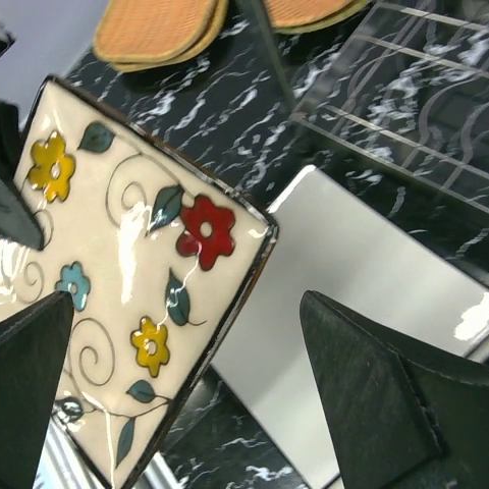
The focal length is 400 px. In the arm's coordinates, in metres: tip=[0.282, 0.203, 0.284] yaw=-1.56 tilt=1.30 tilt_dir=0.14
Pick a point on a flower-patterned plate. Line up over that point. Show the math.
Flower-patterned plate: pixel (158, 250)
Going straight down, the gripper lands at: (314, 369)
Error right in the image ≈ -0.043 m
Error up in the image ≈ 0.047 m
Image right, in the arm's axes = (cos(yaw), sin(yaw)) = (cos(-1.56), sin(-1.56)) = (0.011, -1.000)
Image up, in the arm's axes = (-sin(yaw), cos(yaw)) = (1.000, 0.011)
Move = error right × image right + error up × image up = -0.043 × (0.011, -1.000) + 0.047 × (1.000, 0.011) = (0.047, 0.044) m
Target = tip + move = (0.282, 0.203) + (0.047, 0.044) = (0.329, 0.247) m
Length of the move = √(0.047² + 0.044²) = 0.064 m
Lined up before the move (within 0.02 m)? 0.064 ≥ 0.02, so no
